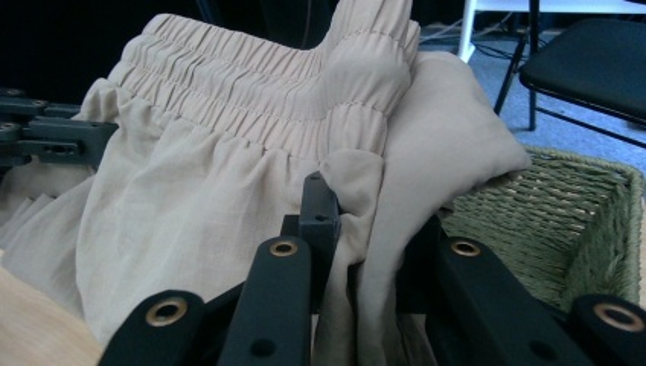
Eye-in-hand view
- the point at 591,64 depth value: 31.2 in
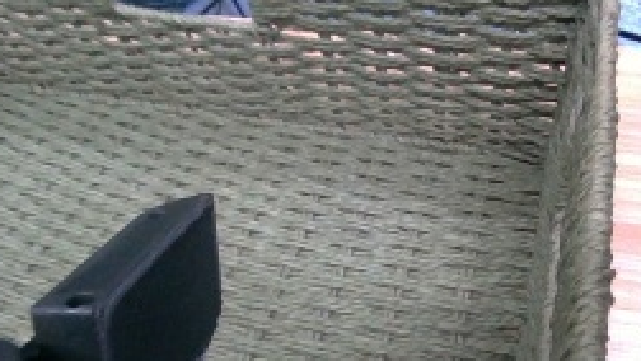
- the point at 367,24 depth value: 9.6 in
